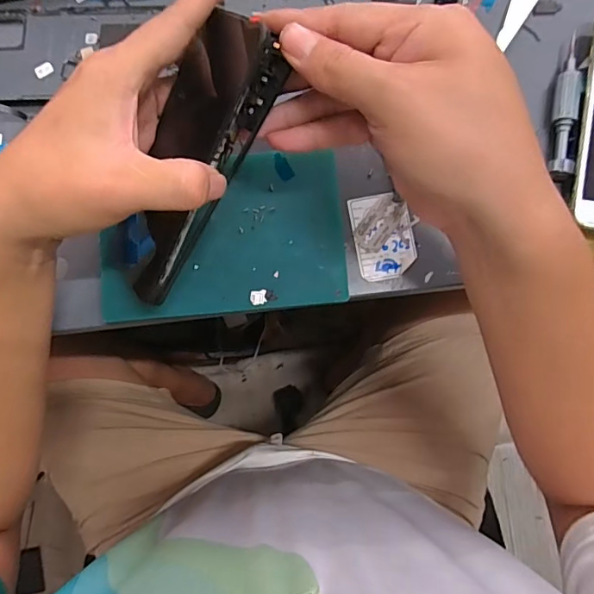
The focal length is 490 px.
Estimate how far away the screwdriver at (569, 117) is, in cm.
33.3
